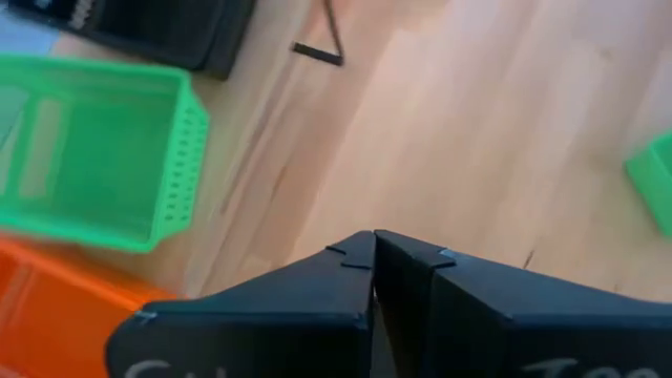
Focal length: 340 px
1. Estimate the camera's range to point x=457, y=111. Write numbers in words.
Three hundred ninety-eight millimetres
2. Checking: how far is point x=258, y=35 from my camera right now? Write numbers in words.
Two hundred sixty-five millimetres
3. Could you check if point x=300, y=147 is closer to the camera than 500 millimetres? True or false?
True
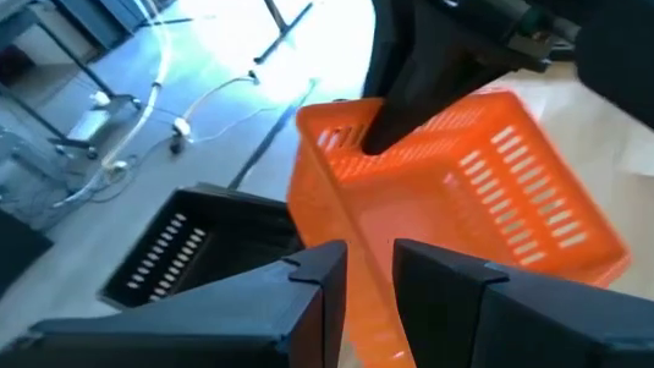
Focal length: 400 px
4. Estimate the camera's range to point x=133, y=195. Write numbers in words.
Two thousand three hundred sixty-one millimetres
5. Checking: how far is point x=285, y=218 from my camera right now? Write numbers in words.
Three hundred twenty millimetres
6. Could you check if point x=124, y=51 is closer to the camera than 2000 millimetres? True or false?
False
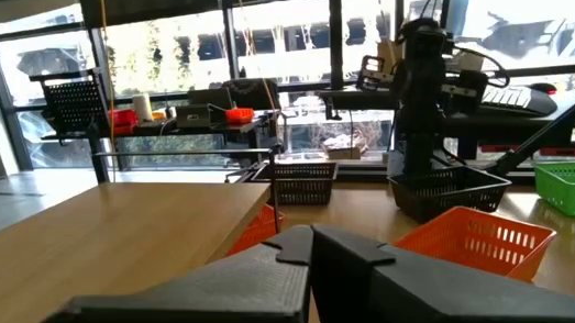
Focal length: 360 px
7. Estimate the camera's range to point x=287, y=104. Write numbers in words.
Three thousand four hundred ninety-seven millimetres
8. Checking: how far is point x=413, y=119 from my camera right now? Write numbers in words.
Seven hundred two millimetres
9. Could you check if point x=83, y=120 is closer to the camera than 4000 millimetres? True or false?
True
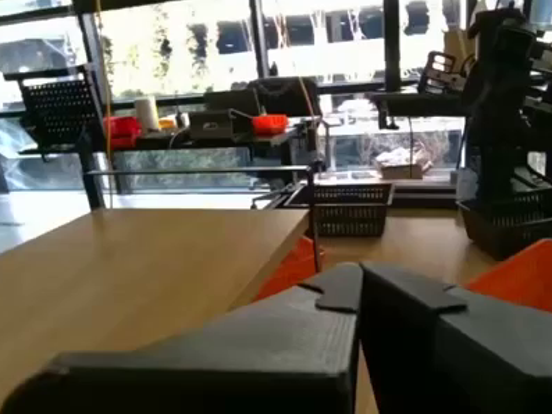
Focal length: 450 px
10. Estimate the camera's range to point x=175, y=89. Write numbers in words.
Three thousand seven hundred seventy-nine millimetres
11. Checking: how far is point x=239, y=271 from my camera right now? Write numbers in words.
Two hundred sixty millimetres
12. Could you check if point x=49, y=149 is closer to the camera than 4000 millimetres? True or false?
True
